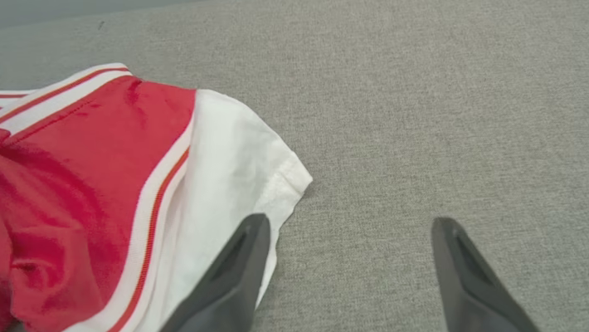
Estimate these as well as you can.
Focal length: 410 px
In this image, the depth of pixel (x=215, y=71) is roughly 11.4 in.
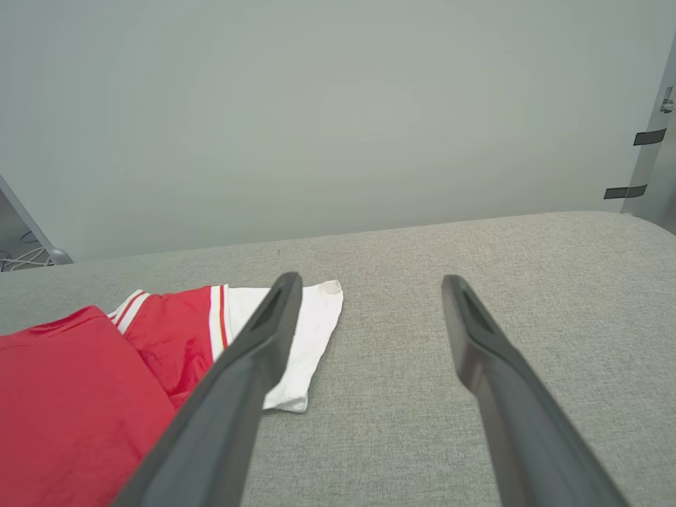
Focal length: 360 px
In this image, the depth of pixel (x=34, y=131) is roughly 25.4 in.
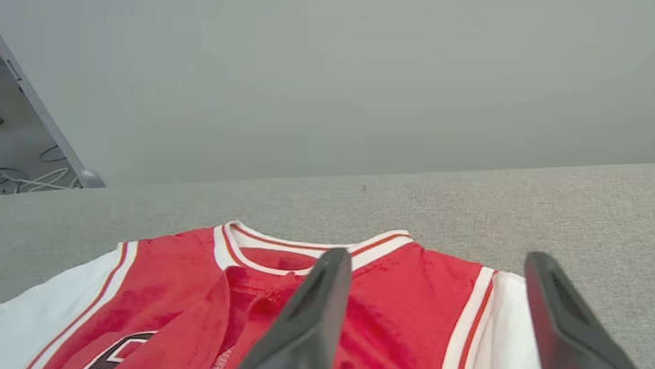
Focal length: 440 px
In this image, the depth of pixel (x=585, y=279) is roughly 10.5 in.
